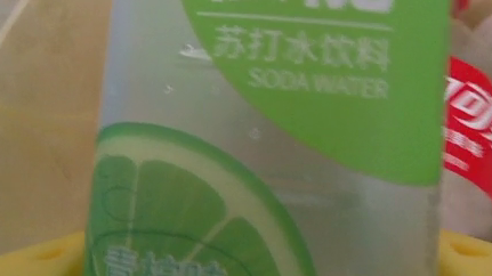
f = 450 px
If the bin at pixel (18, 128) were pushed to the green lime label at pixel (281, 94), would it move closer to the viewer or farther from the viewer?
closer
In relation to the red-labelled bottle at pixel (473, 139), is the green lime label at pixel (281, 94) right or left in the image?
left
Quick one: down or up in the image to get the gripper clear of the green lime label at pixel (281, 94)?
down
gripper close to the bin at pixel (18, 128): should it move right or left to back off?
right
i need to know: does the red-labelled bottle at pixel (473, 139) go farther from the camera or closer to the camera when it's moved to the green lime label at pixel (281, 94)?
closer
With respect to the red-labelled bottle at pixel (473, 139), does the green lime label at pixel (281, 94) appear down or up in the frame?
up
